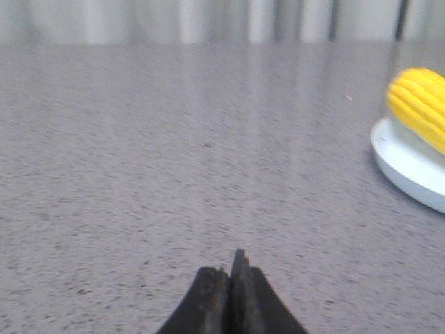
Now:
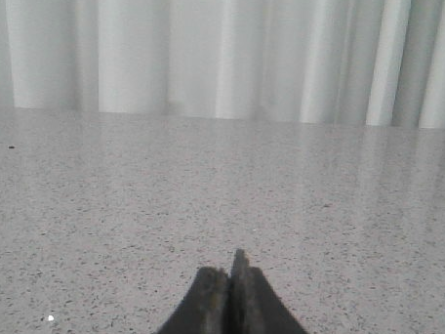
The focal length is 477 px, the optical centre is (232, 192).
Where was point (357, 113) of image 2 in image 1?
[239, 31]
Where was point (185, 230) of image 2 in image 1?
[59, 193]
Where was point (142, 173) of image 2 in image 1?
[6, 124]
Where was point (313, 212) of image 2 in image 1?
[194, 154]
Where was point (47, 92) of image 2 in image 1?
out of view
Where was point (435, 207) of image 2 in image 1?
[310, 135]
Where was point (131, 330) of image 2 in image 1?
[2, 321]
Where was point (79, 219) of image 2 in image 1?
out of view
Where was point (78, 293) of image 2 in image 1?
out of view
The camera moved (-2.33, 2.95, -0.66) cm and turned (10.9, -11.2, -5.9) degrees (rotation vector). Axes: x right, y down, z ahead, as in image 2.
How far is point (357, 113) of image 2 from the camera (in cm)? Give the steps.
In image 1: (239, 31)
Lens distortion: small
Corrected for the turn = (239, 31) rotated by (-10.9, 11.2, 5.9) degrees = (343, 131)
Shift in y = 131 − 113 = 18 px
Pixels from centre = 131 − 192 = -61 px
Depth = (focal length × move down − pixels from centre × move ahead) / shift = (477 × 2.95 − (-61) × (-0.66)) / 18 = (1407.15 − 40.26) / 18 = 1366.89 / 18 = 75.9 cm
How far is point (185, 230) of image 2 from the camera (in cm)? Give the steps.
In image 1: (59, 193)
Lens distortion: small
Corrected for the turn = (59, 193) rotated by (-10.9, 11.2, 5.9) degrees = (153, 270)
Shift in y = 270 − 230 = 40 px
Pixels from centre = 270 − 192 = 78 px
Depth = (focal length × move down − pixels from centre × move ahead) / shift = (477 × 2.95 − 78 × (-0.66)) / 40 = (1407.15 − (-51.48)) / 40 = 1458.63 / 40 = 36.5 cm
